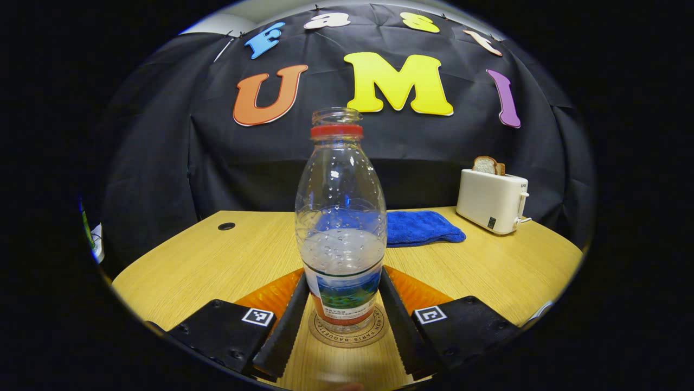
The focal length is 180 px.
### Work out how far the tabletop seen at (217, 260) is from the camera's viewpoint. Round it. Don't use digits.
Twenty-four centimetres

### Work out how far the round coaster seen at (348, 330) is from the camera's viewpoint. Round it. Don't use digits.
Twelve centimetres

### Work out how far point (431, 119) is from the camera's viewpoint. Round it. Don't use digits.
Forty-three centimetres

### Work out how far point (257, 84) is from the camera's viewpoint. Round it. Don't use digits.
Forty-three centimetres

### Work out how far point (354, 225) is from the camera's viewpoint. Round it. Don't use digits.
Nine centimetres

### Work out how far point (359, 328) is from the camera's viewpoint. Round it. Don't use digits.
Twelve centimetres

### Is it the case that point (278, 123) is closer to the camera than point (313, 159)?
No

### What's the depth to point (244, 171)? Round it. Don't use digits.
Fifty centimetres

